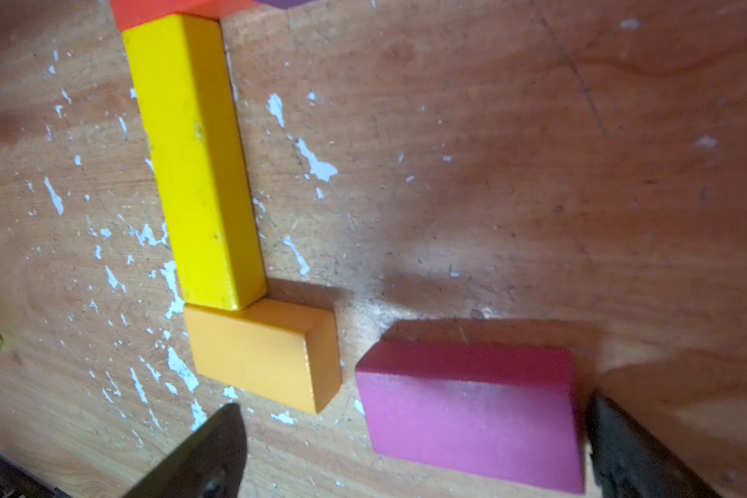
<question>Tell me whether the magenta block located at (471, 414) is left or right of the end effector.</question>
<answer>Right.</answer>
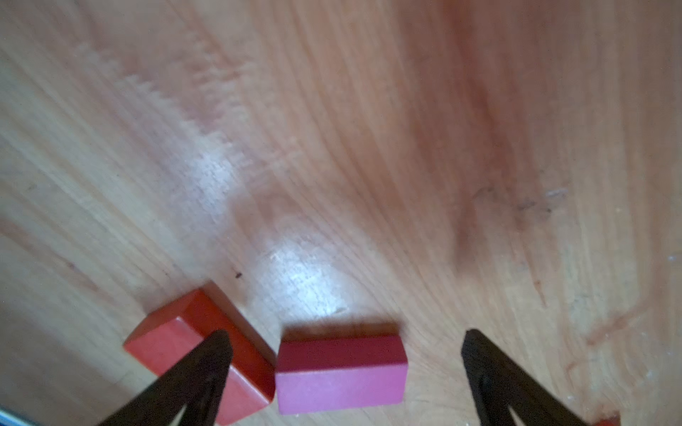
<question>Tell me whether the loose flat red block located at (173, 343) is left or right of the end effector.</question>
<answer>Left.</answer>
